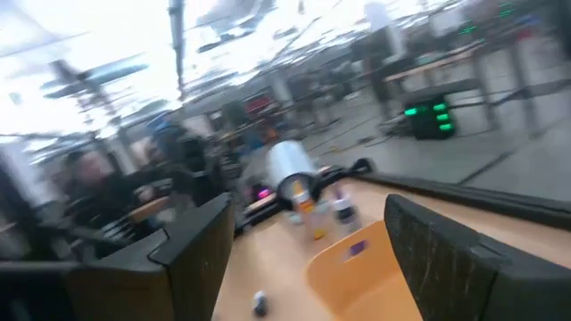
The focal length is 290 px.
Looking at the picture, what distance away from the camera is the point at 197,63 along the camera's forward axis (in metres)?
3.879

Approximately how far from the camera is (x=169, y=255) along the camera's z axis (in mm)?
60

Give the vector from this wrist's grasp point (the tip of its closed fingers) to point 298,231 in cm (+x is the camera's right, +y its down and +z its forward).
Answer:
(2.0, 13.8, 51.7)

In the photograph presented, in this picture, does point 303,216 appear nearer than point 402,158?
Yes

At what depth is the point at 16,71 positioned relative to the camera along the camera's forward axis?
10.232ft

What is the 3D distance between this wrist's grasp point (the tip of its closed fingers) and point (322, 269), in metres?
0.280

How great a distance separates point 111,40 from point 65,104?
36.52 inches

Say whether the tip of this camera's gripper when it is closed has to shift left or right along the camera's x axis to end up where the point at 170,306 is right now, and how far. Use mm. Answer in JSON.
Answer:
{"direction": "left", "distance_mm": 33}

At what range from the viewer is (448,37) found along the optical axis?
11.774ft

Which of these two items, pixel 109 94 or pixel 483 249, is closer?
pixel 483 249

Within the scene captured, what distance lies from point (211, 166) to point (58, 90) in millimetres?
3729

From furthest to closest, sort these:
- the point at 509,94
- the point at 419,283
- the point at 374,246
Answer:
the point at 509,94 → the point at 374,246 → the point at 419,283

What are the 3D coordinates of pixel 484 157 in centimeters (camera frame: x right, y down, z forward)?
(171.8, -1.6, 246.4)

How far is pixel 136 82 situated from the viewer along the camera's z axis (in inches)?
143.10

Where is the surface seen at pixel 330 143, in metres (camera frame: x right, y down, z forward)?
(0.696, -0.244, 4.362)

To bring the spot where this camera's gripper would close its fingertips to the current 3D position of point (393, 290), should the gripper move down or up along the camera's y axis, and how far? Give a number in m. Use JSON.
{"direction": "down", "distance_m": 0.144}

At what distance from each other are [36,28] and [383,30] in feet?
13.612

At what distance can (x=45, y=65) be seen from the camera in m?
3.227

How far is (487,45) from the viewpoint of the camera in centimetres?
336.9

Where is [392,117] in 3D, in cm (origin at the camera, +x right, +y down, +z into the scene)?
(152.1, -59.4, 406.8)

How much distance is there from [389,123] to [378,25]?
133.6 cm

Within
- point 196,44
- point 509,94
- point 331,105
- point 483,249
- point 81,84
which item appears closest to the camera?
point 483,249

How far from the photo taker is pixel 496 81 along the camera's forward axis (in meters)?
3.405

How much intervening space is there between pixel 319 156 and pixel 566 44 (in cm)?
302.1

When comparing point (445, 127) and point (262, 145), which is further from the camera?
point (262, 145)

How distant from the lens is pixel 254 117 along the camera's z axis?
163.63 inches

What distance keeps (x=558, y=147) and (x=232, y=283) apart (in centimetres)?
273.7
